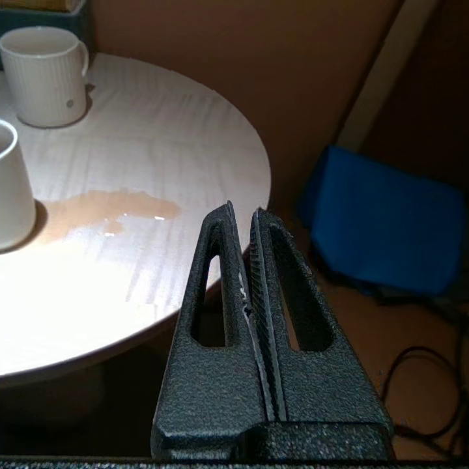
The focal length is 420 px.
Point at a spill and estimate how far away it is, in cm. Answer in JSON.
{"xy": [96, 207], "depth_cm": 43.7}
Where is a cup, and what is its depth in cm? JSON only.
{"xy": [55, 90], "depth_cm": 50.6}
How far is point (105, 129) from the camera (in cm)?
54.7
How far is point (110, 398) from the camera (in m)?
0.84
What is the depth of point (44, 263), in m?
0.38
